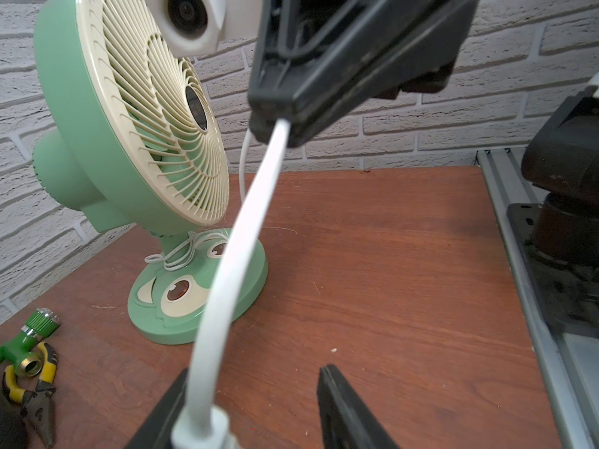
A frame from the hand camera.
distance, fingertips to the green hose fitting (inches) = 16.7
